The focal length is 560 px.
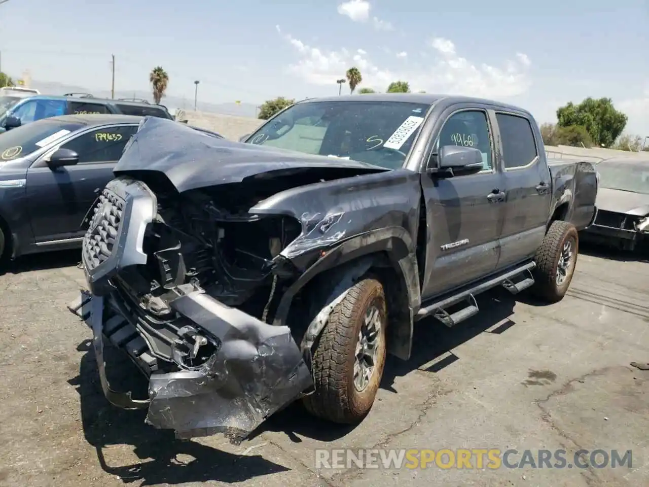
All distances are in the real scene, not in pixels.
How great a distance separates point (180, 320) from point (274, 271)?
1.72 feet

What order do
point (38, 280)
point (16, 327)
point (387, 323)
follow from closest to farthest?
1. point (387, 323)
2. point (16, 327)
3. point (38, 280)

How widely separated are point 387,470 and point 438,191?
185 centimetres

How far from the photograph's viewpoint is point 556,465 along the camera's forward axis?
3250 millimetres

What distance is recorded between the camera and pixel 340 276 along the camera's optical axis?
10.6 feet

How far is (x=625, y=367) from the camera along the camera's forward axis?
4828mm

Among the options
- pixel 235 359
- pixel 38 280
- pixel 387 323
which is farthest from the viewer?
pixel 38 280

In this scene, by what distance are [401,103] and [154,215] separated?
89.8 inches

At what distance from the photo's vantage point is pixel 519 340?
5246mm

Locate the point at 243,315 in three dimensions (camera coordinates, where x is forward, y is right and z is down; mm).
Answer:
(2697, -387, 343)

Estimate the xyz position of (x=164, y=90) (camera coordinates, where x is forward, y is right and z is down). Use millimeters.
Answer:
(50625, -14362, -13770)

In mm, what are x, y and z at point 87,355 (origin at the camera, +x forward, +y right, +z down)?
(4102, -1720, 813)

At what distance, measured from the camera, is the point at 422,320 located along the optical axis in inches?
217

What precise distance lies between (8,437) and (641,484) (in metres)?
3.49

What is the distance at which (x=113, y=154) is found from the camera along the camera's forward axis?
659cm

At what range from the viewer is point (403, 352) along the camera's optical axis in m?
3.75

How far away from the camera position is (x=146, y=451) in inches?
118

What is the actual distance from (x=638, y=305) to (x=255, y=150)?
554 cm

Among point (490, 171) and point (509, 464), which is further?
point (490, 171)

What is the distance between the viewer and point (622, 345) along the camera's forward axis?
211 inches

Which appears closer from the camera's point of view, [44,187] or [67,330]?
[67,330]

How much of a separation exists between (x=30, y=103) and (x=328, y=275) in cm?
1014

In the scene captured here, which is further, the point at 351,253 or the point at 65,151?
the point at 65,151
